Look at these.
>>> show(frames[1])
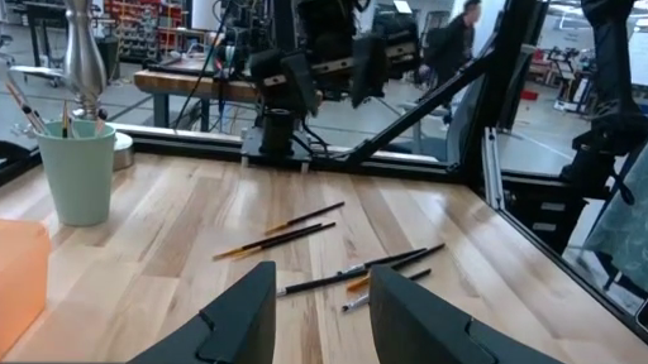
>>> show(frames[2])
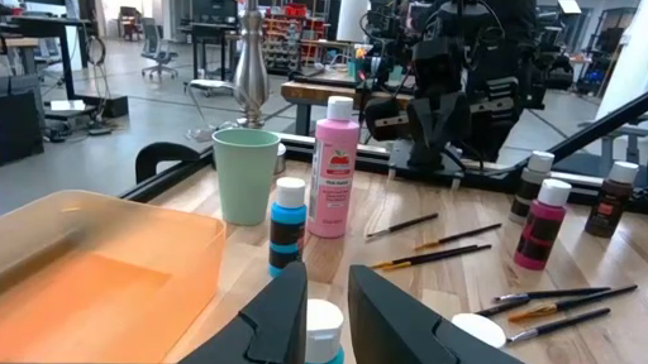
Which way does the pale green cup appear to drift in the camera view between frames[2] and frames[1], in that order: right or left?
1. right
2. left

2

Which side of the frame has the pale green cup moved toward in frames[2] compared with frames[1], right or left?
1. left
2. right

2

